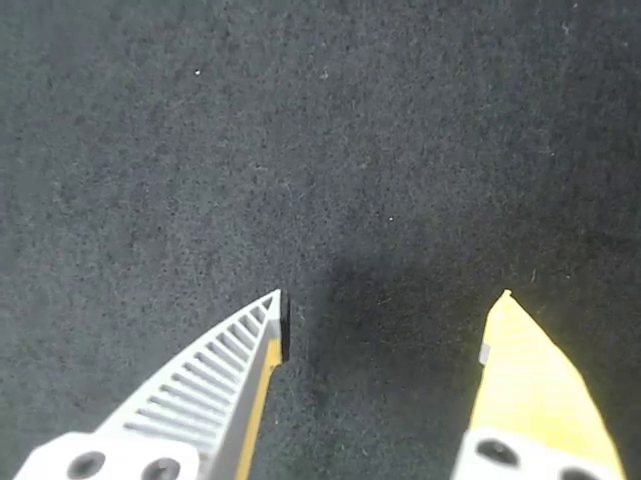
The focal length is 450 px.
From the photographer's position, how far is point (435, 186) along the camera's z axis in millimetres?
140

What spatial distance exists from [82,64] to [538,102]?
0.14 metres

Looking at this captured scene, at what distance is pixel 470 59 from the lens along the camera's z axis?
138 mm

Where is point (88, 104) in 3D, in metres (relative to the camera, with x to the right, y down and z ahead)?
(-0.071, -0.042, 0.147)

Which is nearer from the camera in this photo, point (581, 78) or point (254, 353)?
point (254, 353)

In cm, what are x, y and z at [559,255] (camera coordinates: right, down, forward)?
(7.5, 0.6, 13.8)

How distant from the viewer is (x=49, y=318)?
0.492 feet

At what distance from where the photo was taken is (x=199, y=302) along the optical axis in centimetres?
14.6

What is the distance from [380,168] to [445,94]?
29mm

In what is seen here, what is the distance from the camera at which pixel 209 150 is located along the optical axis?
0.14 m

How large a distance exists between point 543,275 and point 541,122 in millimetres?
46

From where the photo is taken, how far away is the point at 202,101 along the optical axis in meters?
0.14

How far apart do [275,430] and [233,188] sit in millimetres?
78

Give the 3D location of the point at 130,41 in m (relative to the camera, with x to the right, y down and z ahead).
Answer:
(-0.057, -0.061, 0.145)

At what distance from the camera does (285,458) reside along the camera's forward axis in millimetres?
145

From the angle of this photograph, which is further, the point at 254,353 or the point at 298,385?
the point at 298,385

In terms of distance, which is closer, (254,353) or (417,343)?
(254,353)

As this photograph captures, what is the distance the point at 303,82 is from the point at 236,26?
0.090ft

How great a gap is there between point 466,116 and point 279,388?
0.335 feet

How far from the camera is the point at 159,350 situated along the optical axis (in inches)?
5.80

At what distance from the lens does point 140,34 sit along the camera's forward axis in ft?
0.47
